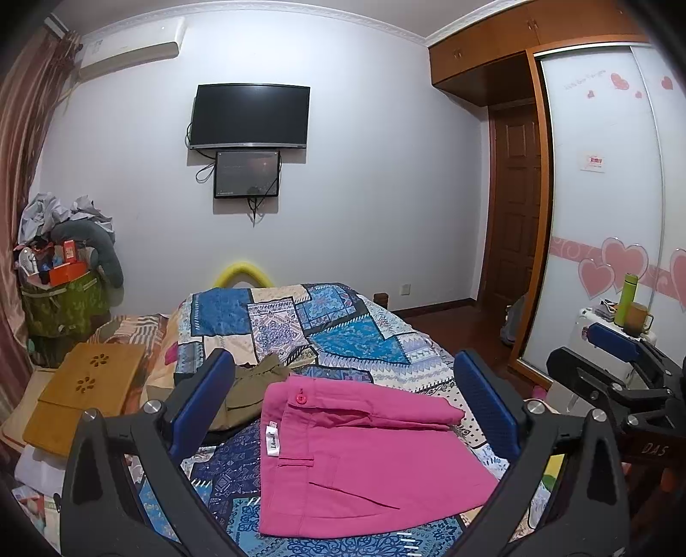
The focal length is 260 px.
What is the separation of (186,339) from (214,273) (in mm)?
953

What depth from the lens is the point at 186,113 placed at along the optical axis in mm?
1205

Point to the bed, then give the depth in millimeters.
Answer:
(343, 339), 712 millimeters

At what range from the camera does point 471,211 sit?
2250mm

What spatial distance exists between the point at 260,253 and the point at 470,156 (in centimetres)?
203.1

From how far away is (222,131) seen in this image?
1.28m

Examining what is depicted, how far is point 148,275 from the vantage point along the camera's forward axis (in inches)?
54.11

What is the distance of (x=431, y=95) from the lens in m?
1.78

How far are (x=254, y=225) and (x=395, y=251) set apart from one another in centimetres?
108.2

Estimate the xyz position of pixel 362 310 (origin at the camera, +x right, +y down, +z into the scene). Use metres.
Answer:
(0.063, 0.118, 0.902)

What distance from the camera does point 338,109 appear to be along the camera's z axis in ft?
5.13

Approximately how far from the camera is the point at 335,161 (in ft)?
5.46

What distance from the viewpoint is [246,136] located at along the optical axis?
1347 mm

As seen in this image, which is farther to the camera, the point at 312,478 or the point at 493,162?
the point at 493,162

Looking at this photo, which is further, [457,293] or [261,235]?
[457,293]

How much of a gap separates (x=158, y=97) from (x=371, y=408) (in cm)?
198.1

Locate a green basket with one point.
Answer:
(60, 304)

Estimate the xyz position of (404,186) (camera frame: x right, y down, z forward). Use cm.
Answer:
(46.5, -69.0, 191.5)

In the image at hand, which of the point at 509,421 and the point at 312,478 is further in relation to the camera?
the point at 312,478

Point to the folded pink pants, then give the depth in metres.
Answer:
[360,454], 0.305 metres
